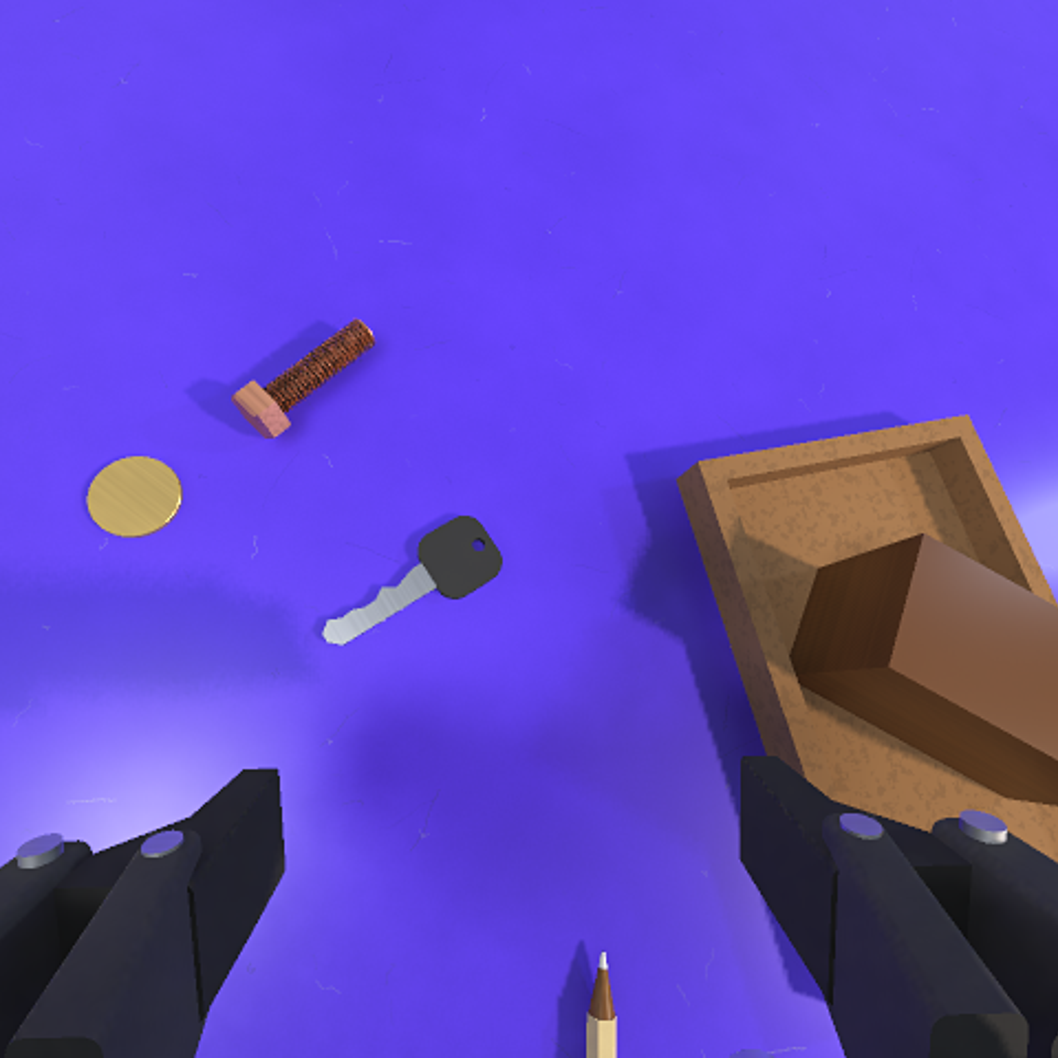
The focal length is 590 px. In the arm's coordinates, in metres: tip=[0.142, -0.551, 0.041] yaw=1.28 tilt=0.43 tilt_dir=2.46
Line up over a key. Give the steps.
Key: at (437, 571)
Going straight down, the gripper lands at: (468, 772)
Error right in the picture ≈ -0.008 m
Error up in the picture ≈ 0.055 m
Picture right, in the arm's axes = (cos(yaw), sin(yaw)) = (cos(1.28), sin(1.28)) = (0.287, 0.958)
Picture up, in the arm's axes = (-sin(yaw), cos(yaw)) = (-0.958, 0.287)
Move = error right × picture right + error up × picture up = -0.008 × (0.287, 0.958) + 0.055 × (-0.958, 0.287) = (-0.055, 0.008) m
New position = tip + move = (0.142, -0.551) + (-0.055, 0.008) = (0.087, -0.543) m
Length of the move = √((-0.055)² + 0.008²) = 0.056 m
Already lined up (within 0.02 m)? 0.056 ≥ 0.02, so no
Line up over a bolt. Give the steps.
Bolt: at (300, 380)
Going straight down, the gripper lands at: (468, 772)
Error right in the picture ≈ -0.049 m
Error up in the picture ≈ 0.111 m
Picture right, in the arm's axes = (cos(yaw), sin(yaw)) = (cos(1.28), sin(1.28)) = (0.287, 0.958)
Picture up, in the arm's axes = (-sin(yaw), cos(yaw)) = (-0.958, 0.287)
Move = error right × picture right + error up × picture up = -0.049 × (0.287, 0.958) + 0.111 × (-0.958, 0.287) = (-0.120, -0.015) m
New position = tip + move = (0.142, -0.551) + (-0.120, -0.015) = (0.022, -0.566) m
Length of the move = √((-0.120)² + (-0.015)²) = 0.121 m
Already lined up (within 0.02 m)? 0.121 ≥ 0.02, so no
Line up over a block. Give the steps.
Block: at (992, 679)
Going straight down, the gripper lands at: (468, 772)
Error right in the picture ≈ 0.125 m
Error up in the picture ≈ 0.021 m
Picture right, in the arm's axes = (cos(yaw), sin(yaw)) = (cos(1.28), sin(1.28)) = (0.287, 0.958)
Picture up, in the arm's axes = (-sin(yaw), cos(yaw)) = (-0.958, 0.287)
Move = error right × picture right + error up × picture up = 0.125 × (0.287, 0.958) + 0.021 × (-0.958, 0.287) = (0.016, 0.126) m
New position = tip + move = (0.142, -0.551) + (0.016, 0.126) = (0.158, -0.425) m
Length of the move = √(0.016² + 0.126²) = 0.127 m
Already lined up (within 0.02 m)? 0.127 ≥ 0.02, so no
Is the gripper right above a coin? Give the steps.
Coin: at (135, 497)
Going straight down, the gripper lands at: (468, 772)
Error right in the picture ≈ -0.092 m
Error up in the picture ≈ 0.076 m
Picture right, in the arm's axes = (cos(yaw), sin(yaw)) = (cos(1.28), sin(1.28)) = (0.287, 0.958)
Picture up, in the arm's axes = (-sin(yaw), cos(yaw)) = (-0.958, 0.287)
Move = error right × picture right + error up × picture up = -0.092 × (0.287, 0.958) + 0.076 × (-0.958, 0.287) = (-0.099, -0.066) m
New position = tip + move = (0.142, -0.551) + (-0.099, -0.066) = (0.043, -0.617) m
Length of the move = √((-0.099)² + (-0.066)²) = 0.119 m
Lined up (within 0.02 m)? 0.119 ≥ 0.02, so no
